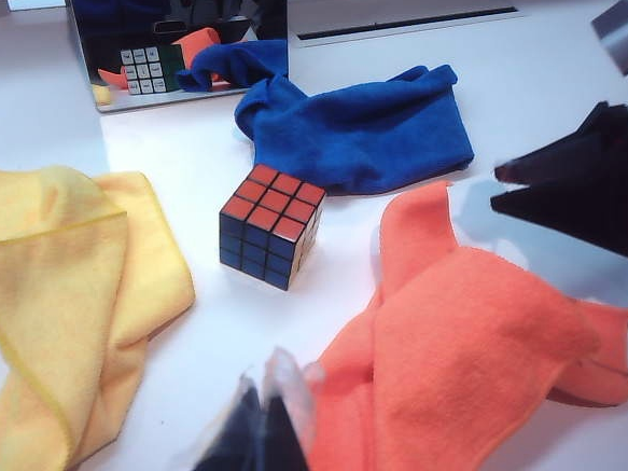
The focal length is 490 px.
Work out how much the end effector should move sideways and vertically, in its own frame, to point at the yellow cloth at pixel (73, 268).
Left by 5.7 inches, down by 4.2 inches

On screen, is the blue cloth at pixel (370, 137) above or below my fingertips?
Above

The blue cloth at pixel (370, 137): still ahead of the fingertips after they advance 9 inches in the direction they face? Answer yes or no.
Yes

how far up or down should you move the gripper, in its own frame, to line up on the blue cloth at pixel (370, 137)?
Down by 3.3 inches

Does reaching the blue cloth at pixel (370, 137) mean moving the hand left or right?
Right

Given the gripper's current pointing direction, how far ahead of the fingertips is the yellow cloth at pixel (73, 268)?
~7.7 inches

